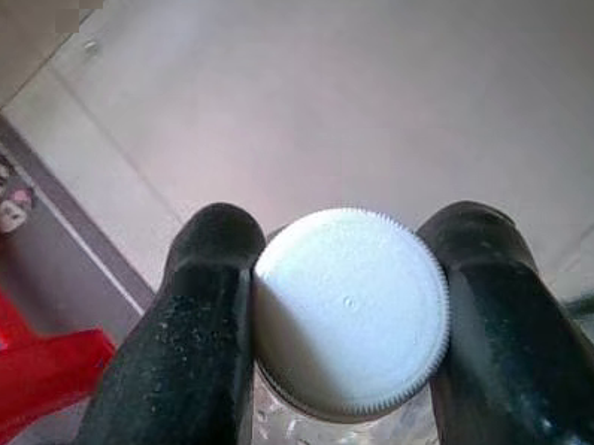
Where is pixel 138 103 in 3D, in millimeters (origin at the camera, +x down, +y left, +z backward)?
(-148, 197, -743)

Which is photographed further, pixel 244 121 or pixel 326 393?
pixel 244 121

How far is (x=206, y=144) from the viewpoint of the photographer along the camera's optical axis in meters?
0.719

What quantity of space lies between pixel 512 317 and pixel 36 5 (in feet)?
2.806

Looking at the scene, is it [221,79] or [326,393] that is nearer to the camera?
[326,393]

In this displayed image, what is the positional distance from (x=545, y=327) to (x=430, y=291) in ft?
0.051

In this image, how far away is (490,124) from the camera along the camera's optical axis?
62.9 cm

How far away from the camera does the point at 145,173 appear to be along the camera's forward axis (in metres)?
0.738

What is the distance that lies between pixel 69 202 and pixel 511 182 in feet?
1.739

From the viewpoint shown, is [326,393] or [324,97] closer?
[326,393]

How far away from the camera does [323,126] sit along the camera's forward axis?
2.223 feet

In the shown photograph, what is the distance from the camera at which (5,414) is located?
0.565 metres

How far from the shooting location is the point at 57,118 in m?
0.768

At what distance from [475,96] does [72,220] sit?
50.7cm

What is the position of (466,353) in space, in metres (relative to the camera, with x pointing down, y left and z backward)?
(0.015, -0.020, -0.071)

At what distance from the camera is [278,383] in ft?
0.254

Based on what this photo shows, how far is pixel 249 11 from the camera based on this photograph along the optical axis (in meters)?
0.718

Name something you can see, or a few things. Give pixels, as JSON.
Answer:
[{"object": "white-capped clear bottle", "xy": [349, 317]}, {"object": "tiled floor", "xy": [414, 36]}]
